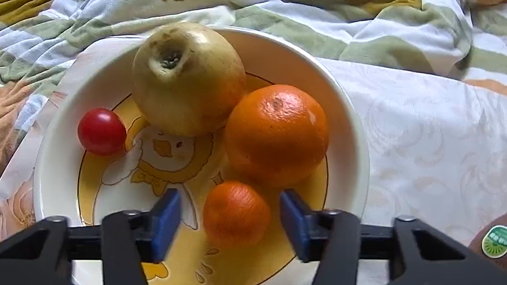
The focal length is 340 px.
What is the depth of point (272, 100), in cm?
17.8
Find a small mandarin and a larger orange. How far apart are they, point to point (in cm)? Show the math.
Small mandarin: at (236, 214), depth ≈ 15.8 cm
Larger orange: at (276, 133), depth ≈ 17.0 cm
Offset in the image plane ≈ 4.3 cm
Depth offset = 17.0 − 15.8 = 1.2 cm
Total distance = √(offset in the image plane² + depth offset²) = √(4.3² + 1.2²) = 4.5 cm
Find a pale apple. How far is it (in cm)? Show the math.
Pixel: (189, 78)
Edges: (154, 126), (216, 32)
Size in pixels = √((216 − 154)² + (126 − 32)²) = 113 px
Physical size ≈ 6.6 cm
Distance = focal length × physical size / size in pixels = 340 × 6.6 / 113 = 19.9 cm
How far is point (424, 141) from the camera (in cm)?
20.3
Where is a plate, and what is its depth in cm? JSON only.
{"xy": [355, 150], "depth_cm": 17.5}
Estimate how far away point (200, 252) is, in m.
0.179
